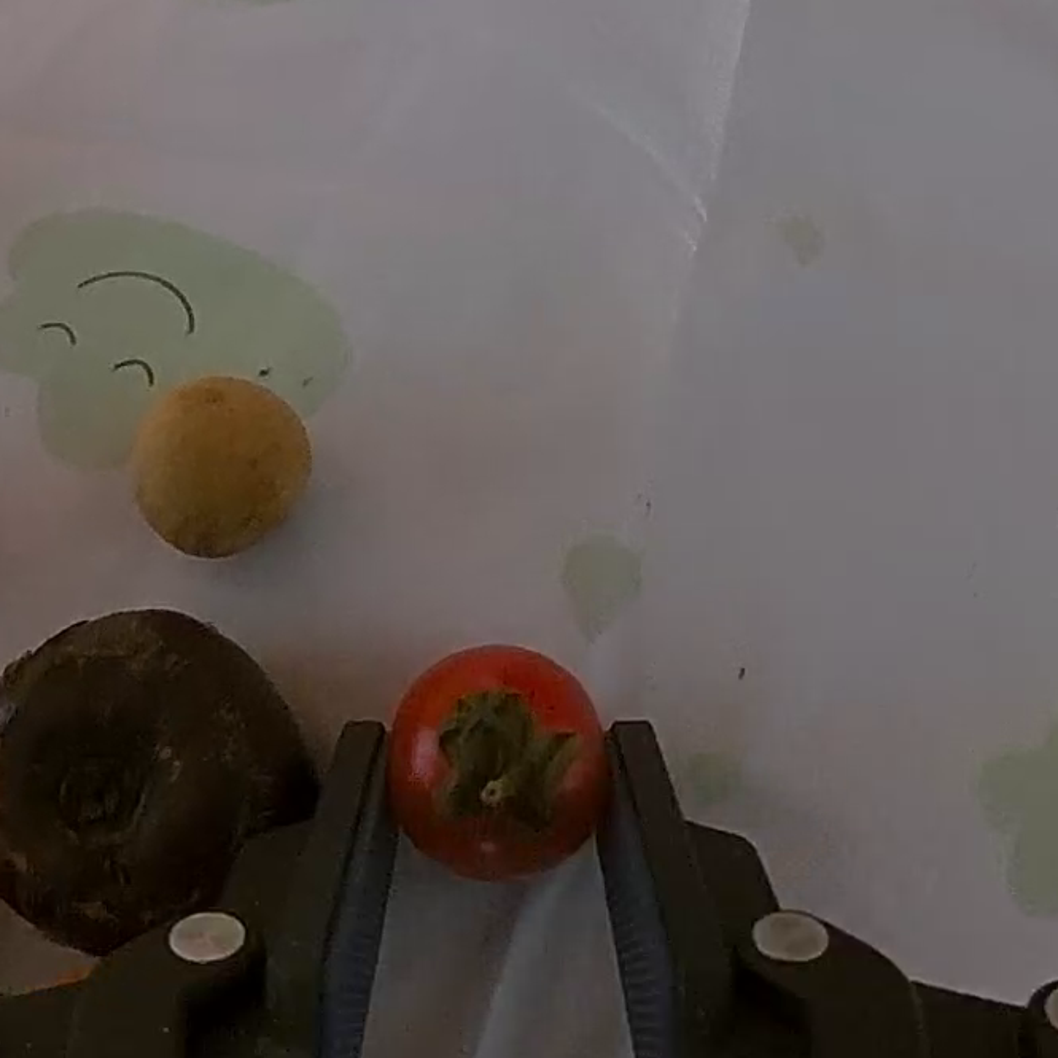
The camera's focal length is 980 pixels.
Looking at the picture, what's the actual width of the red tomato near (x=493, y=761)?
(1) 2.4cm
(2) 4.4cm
1
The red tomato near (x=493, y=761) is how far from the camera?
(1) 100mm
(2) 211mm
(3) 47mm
1
